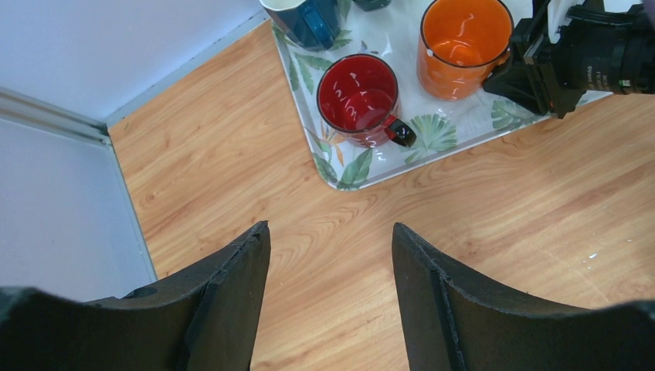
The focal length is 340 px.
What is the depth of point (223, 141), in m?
0.498
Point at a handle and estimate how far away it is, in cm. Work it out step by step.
Position in the image: (401, 134)
Endpoints: (385, 123), (414, 142)
Size in pixels = √((414 − 385)² + (142 − 123)²) = 35 px
Actual size ≈ 3.7 cm
Distance from the camera = focal length × actual size ÷ size in pixels = 340 × 3.7 ÷ 35 = 35.9 cm
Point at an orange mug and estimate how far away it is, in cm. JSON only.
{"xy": [467, 26], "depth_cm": 37.2}
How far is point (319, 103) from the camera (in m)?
0.366
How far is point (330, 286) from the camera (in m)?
0.428
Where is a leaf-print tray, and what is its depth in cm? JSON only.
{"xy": [453, 125], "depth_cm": 40.9}
